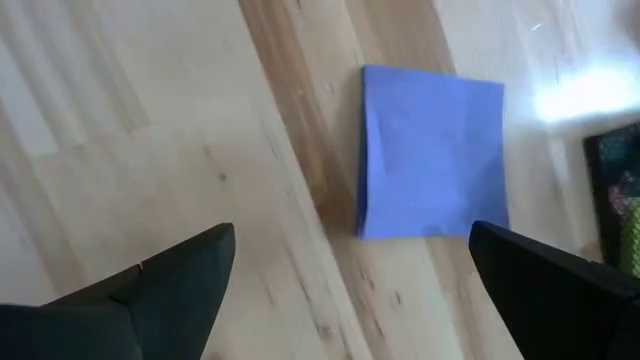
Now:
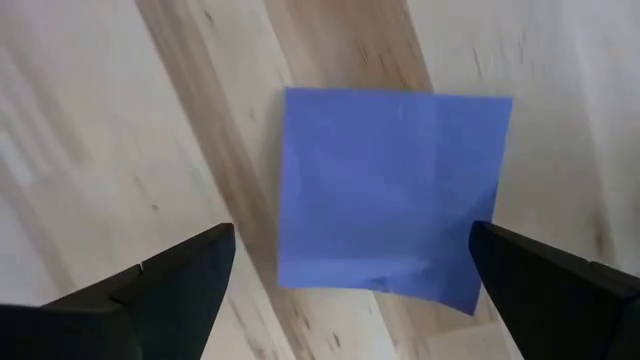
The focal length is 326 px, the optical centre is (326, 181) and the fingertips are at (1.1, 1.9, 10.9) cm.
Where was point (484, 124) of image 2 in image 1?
[491, 101]
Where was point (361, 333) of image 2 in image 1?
[417, 283]
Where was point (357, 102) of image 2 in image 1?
[414, 80]
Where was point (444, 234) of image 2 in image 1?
[475, 184]
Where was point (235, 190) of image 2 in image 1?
[311, 155]
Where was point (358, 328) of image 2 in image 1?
[414, 278]
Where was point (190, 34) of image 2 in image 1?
[279, 11]
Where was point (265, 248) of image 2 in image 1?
[337, 209]
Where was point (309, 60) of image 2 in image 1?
[377, 47]
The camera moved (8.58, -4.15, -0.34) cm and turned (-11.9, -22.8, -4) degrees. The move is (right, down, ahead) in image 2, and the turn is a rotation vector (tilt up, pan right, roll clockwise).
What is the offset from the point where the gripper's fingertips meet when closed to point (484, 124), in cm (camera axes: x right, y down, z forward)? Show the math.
In image 1: (491, 101)
Lens distortion: small
Corrected for the turn = (491, 101) rotated by (11.9, 22.8, 4) degrees = (754, -3)
Shift in x = 754 - 484 = 270 px
Pixels from centre = 754 - 326 = 428 px
Depth = (focal length · move right - pixels from centre · move ahead) / shift = (326 · 8.58 - 428 · (-0.34)) / 270 = (2797.08 - (-145.52)) / 270 = 2942.6 / 270 = 10.9 cm
Right of the camera = (x - centre x) · depth / focal length = (484 - 326) · 10.9 / 326 = 5.3 cm
Down from the camera = (y - centre y) · depth / focal length = (124 - 181) · 10.9 / 326 = -1.9 cm
Offset = (right, down, depth) - fingertips = (5.3, -1.9, 10.9) - (1.1, 1.9, 10.9) = (4.2, -3.8, 0.0) cm
Would the fingertips close on that exact spot? no
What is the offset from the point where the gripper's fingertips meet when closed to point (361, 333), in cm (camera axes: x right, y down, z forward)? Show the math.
In image 1: (417, 283)
Lens distortion: small
Corrected for the turn = (417, 283) rotated by (11.9, 22.8, 4) degrees = (568, 237)
Shift in x = 568 - 361 = 207 px
Pixels from centre = 568 - 326 = 242 px
Depth = (focal length · move right - pixels from centre · move ahead) / shift = (326 · 8.58 - 242 · (-0.34)) / 207 = (2797.08 - (-82.28)) / 207 = 2879.36 / 207 = 13.9 cm
Right of the camera = (x - centre x) · depth / focal length = (361 - 326) · 13.9 / 326 = 1.5 cm
Down from the camera = (y - centre y) · depth / focal length = (333 - 181) · 13.9 / 326 = 6.5 cm
Offset = (right, down, depth) - fingertips = (1.5, 6.5, 13.9) - (1.1, 1.9, 10.9) = (0.4, 4.6, 3.0) cm
Would the fingertips close on that exact spot? no
